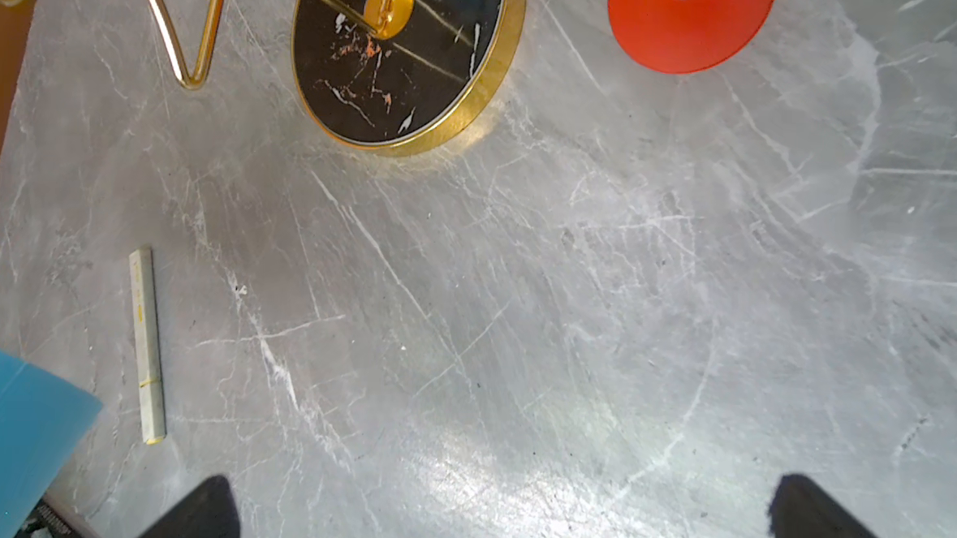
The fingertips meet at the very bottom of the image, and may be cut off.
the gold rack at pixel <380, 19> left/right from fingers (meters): left by 0.075
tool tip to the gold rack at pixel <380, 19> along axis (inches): 10.1
